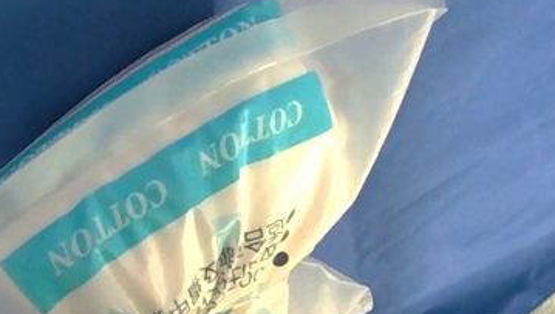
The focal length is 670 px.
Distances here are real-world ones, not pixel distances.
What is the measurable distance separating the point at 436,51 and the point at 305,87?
0.283 feet

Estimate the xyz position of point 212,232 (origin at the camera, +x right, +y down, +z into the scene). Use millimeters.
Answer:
(-11, 12, 106)

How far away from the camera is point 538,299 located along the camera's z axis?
395mm

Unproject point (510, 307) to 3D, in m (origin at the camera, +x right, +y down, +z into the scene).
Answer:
(0.126, 0.084, 0.387)

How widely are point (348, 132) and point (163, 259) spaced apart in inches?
1.55

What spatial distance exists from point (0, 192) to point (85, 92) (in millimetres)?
36

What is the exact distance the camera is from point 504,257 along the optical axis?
37.4 cm

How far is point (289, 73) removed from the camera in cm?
10.8

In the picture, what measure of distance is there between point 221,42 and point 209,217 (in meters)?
0.028

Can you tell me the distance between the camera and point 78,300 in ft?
0.325

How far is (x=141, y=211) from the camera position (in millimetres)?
100

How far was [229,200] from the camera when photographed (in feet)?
0.349

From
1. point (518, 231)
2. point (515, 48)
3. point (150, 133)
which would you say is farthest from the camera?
point (518, 231)

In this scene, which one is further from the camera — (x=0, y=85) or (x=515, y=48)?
(x=515, y=48)

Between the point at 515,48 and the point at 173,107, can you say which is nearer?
the point at 173,107

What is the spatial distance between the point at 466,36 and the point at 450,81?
1.7 cm

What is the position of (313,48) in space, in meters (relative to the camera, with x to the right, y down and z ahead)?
(0.005, -0.017, 0.110)

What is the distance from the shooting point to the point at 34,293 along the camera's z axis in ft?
0.321

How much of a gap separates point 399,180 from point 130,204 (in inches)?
5.86

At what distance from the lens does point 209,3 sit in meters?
0.130

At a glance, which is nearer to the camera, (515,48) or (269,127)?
(269,127)

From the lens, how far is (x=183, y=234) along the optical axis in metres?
0.104

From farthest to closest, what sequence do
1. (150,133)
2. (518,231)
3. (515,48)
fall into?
(518,231), (515,48), (150,133)
